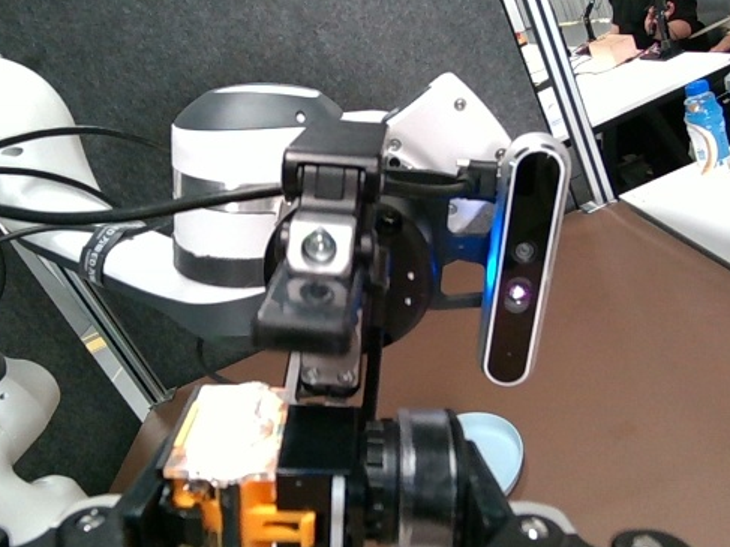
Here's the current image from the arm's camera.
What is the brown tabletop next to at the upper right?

It is next to a white table.

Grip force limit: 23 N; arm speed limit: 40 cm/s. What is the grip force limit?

23 N

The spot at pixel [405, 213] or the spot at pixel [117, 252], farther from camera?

The spot at pixel [117, 252]

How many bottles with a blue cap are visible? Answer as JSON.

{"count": 1}

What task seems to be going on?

A robot arm seems to be set up for working at a table, but the exact task isn't clear.

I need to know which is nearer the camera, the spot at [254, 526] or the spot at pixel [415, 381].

The spot at [254, 526]

